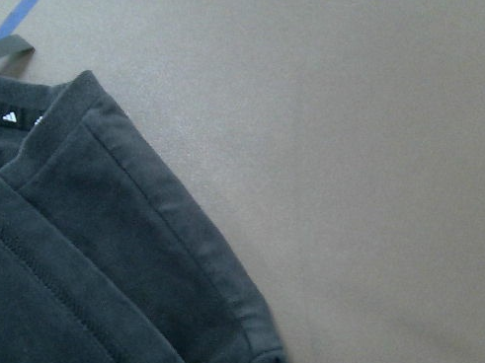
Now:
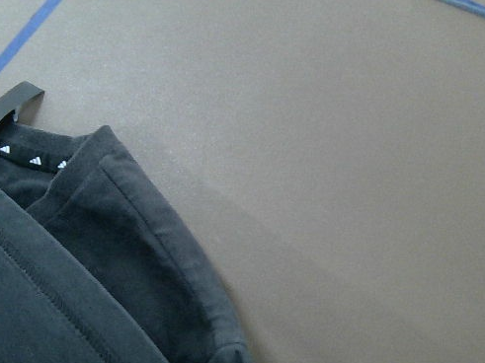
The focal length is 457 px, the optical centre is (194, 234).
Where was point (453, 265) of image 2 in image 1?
out of view
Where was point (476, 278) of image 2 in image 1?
out of view
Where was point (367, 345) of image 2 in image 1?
out of view
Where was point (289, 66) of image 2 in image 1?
out of view
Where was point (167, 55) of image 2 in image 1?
out of view
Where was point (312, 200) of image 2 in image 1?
[457, 123]
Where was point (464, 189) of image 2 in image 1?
out of view
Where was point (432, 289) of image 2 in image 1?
out of view
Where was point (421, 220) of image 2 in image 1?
out of view
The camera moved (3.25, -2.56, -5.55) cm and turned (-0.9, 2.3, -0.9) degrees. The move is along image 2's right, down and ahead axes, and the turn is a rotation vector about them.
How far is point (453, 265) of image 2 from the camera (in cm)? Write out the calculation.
Match in image 1: out of view, so can't triangulate
Depth ~ 20.6 cm
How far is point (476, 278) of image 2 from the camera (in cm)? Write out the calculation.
Match in image 1: out of view, so can't triangulate
Depth ~ 20.2 cm
